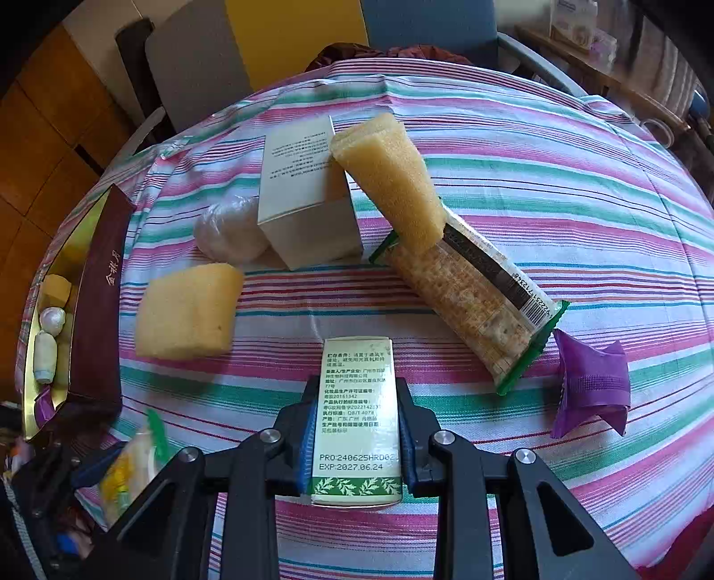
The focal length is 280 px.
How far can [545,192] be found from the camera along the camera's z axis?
0.168m

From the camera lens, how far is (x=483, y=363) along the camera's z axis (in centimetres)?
13.4

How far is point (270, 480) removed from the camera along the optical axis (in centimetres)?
6.6

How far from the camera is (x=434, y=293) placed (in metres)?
0.137

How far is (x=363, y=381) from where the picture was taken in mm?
108

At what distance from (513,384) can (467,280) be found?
0.062 m

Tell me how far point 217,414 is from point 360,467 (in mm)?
109

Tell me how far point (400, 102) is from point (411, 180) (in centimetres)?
22.0

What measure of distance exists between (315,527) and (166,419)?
12.5 cm

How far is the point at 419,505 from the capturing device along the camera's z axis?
0.112m

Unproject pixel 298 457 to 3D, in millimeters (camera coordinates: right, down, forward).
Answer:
(-17, 44, 74)

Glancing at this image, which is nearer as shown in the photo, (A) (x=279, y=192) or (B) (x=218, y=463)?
(B) (x=218, y=463)

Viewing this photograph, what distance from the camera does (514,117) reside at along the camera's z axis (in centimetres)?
20.5

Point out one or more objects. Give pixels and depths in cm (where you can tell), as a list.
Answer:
- gold tray (96, 304)
- white carton (308, 192): 13.2 cm
- small green-and-white box (357, 415): 9.9 cm
- wrapped white ball (228, 230): 16.4 cm
- yellow sponge (188, 310): 13.7 cm
- purple sachet (591, 384)

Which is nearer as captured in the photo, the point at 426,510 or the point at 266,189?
the point at 426,510

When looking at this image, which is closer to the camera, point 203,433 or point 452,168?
point 203,433

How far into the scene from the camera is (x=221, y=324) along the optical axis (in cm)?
14.5

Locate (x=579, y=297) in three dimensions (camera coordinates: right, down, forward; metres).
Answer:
(0.147, -0.010, 0.136)
